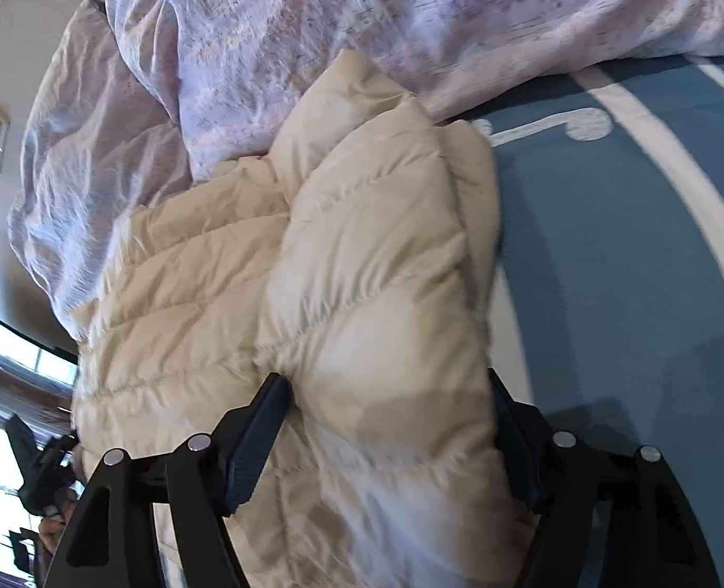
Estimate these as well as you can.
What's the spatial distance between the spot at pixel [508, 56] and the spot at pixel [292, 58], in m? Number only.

0.141

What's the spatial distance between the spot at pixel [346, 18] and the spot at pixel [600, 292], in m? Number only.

0.206

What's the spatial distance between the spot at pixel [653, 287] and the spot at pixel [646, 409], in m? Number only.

0.050

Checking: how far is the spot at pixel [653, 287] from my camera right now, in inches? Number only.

3.7

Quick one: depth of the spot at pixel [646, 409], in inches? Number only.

3.1

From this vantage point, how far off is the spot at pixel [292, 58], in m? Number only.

0.174

